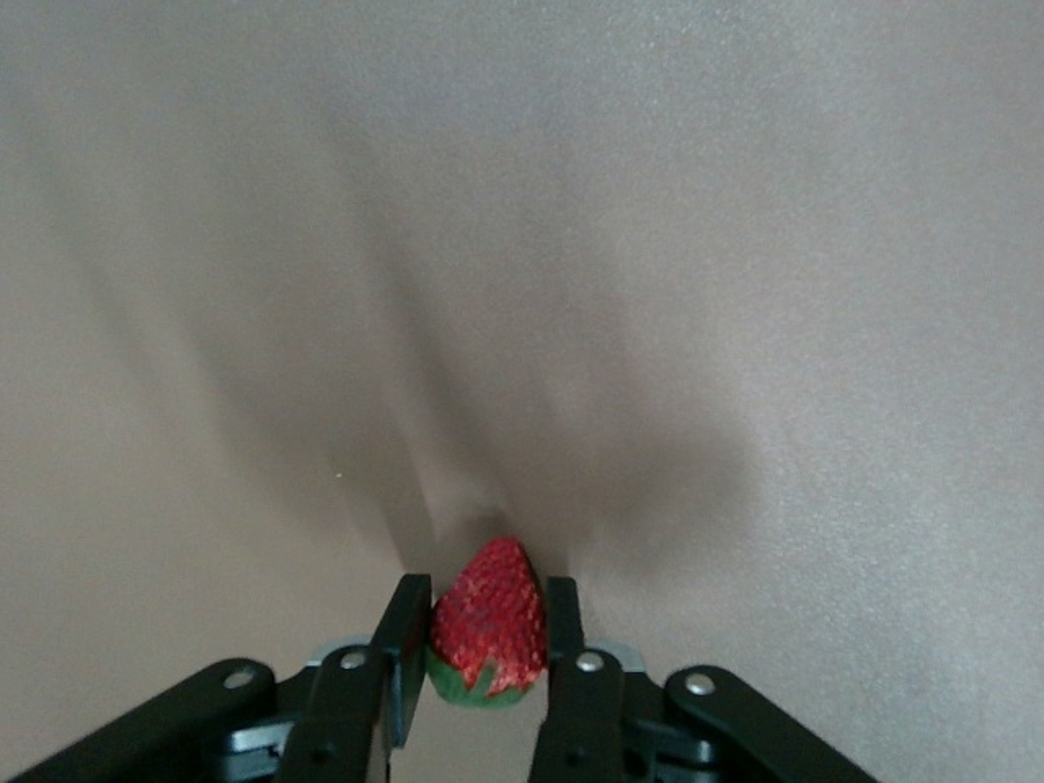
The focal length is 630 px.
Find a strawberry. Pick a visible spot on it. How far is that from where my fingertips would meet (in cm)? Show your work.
Where the fingertips would meet: at (487, 637), depth: about 16.4 cm
Strawberry: at (486, 653), depth: about 13.8 cm
Forward = object depth - fingertip depth = 13.8 - 16.4 = -2.6 cm
Right of the fingertips: about 0.1 cm
Down from the fingertips: about -0.6 cm
Distance = sqrt(forward^2 + right^2 + down^2) = sqrt((-2.6)^2 + 0.1^2 + (-0.6)^2) = 2.7 cm
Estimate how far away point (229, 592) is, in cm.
18.6
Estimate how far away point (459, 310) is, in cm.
15.3
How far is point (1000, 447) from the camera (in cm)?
13.1
